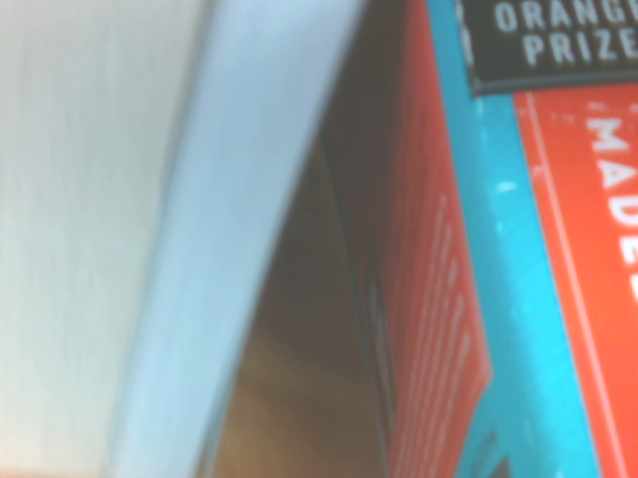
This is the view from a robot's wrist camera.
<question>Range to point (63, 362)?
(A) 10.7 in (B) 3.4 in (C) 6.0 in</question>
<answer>(C)</answer>
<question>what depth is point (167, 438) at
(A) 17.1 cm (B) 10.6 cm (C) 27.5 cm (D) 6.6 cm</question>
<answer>(A)</answer>
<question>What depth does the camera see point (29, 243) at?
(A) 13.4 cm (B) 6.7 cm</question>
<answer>(A)</answer>
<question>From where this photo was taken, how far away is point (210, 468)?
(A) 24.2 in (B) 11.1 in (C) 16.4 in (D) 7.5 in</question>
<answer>(D)</answer>
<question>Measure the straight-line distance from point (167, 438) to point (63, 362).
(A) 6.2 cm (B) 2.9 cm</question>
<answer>(B)</answer>
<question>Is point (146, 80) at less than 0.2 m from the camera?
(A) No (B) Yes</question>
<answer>(B)</answer>
